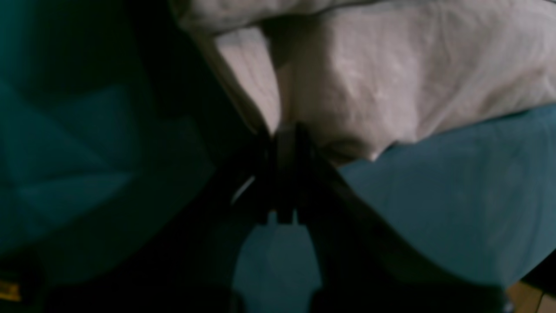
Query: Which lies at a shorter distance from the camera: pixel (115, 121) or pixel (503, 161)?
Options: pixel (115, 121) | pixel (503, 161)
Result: pixel (115, 121)
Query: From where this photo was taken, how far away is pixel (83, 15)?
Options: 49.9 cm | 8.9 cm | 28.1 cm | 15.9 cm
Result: 8.9 cm
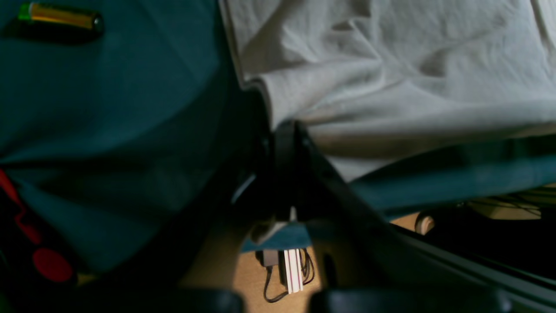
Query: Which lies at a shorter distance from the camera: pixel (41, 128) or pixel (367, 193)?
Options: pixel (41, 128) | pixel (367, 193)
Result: pixel (41, 128)
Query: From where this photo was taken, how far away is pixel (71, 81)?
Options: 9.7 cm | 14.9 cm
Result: 14.9 cm
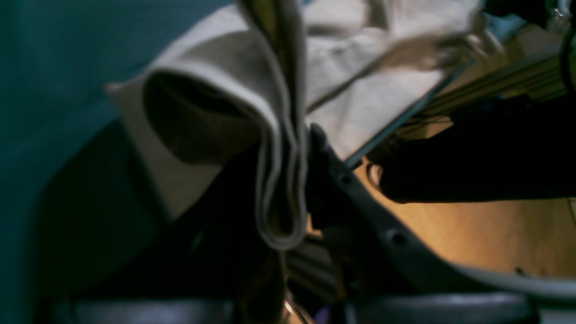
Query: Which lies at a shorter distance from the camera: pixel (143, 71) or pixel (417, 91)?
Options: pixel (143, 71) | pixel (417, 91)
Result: pixel (143, 71)
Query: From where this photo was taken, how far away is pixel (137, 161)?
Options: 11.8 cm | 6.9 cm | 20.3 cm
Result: 20.3 cm
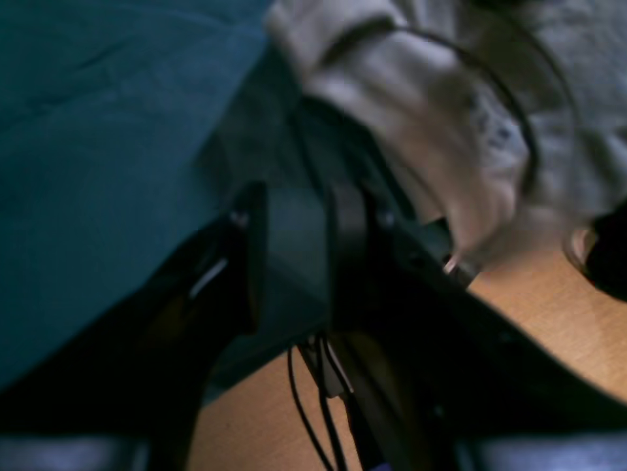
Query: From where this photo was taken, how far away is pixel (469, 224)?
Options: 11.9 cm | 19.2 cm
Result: 19.2 cm
